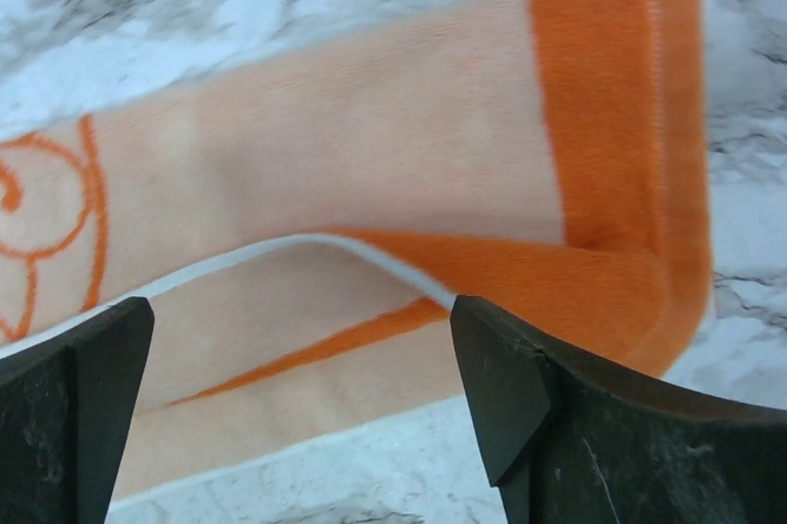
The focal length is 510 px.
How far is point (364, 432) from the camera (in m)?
0.235
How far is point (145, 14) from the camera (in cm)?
20.7
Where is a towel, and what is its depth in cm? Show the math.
Position in the image: (434, 158)
Endpoints: (233, 71), (316, 436)
Apparent size = sqrt((316 - 233)^2 + (436 - 71)^2) = 374 px
True size: about 16.5 cm
Depth = focal length * true size / apparent size = 510 * 16.5 / 374 = 22.5 cm
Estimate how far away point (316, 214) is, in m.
0.219
